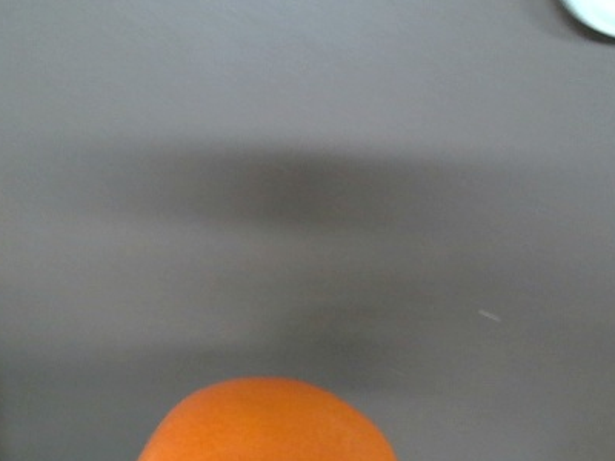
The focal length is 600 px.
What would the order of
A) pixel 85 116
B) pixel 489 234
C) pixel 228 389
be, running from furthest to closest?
pixel 489 234, pixel 85 116, pixel 228 389

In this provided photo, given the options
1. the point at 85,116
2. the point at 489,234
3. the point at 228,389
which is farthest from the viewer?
the point at 489,234

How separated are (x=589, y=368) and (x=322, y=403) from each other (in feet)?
0.618

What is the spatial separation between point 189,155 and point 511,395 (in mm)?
195

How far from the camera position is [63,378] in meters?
0.284

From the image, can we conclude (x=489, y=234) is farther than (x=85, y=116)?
Yes

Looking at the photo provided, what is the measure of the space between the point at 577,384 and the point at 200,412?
0.705 ft

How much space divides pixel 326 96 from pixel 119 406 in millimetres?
179

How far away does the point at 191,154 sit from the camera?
0.258 metres

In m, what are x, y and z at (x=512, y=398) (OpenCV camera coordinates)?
(0.104, 0.085, 0.295)

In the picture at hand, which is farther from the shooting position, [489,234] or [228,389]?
[489,234]

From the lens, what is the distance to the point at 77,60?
0.247 m

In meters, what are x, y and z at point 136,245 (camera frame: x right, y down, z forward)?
(-0.077, 0.007, 0.268)

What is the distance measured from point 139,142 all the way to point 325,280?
102mm

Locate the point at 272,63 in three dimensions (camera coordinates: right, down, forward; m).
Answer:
(-0.014, -0.068, 0.250)

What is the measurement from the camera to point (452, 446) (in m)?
0.302

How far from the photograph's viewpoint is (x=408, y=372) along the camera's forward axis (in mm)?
289

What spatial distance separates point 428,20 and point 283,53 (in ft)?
0.196

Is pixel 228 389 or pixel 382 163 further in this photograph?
pixel 382 163

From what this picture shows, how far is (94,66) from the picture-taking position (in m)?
0.248

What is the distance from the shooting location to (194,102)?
0.829 ft

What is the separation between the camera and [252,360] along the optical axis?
284mm

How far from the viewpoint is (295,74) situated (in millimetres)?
251
